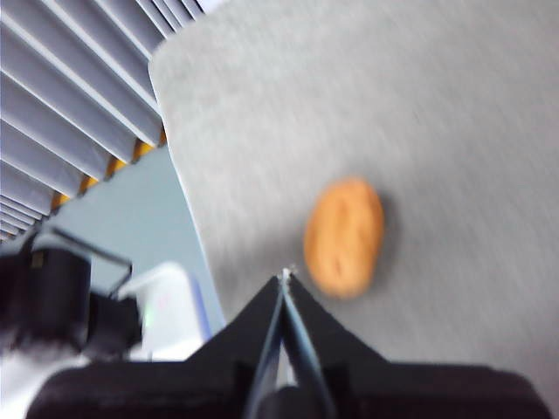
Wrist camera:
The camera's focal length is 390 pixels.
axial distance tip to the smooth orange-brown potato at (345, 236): 6.3 inches
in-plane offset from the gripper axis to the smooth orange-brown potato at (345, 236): right by 1.8 inches, down by 2.3 inches
